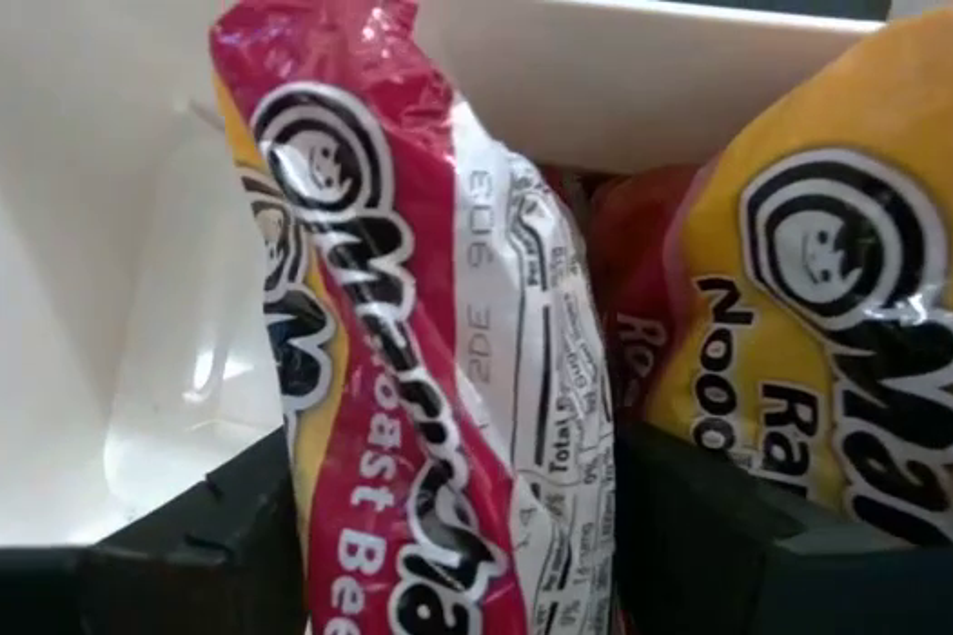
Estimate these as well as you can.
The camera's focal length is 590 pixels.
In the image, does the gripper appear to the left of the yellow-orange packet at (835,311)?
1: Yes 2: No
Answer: 1
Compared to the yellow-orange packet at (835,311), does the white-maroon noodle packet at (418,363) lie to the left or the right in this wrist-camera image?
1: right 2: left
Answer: 2
